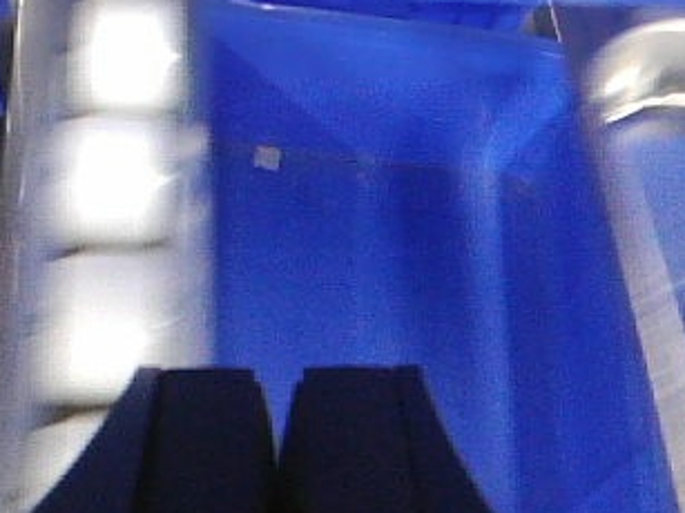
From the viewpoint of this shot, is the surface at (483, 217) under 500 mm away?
no
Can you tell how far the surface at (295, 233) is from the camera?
about 905 mm
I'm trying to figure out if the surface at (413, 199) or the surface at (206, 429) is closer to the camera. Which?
the surface at (206, 429)
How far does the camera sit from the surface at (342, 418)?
about 111 mm
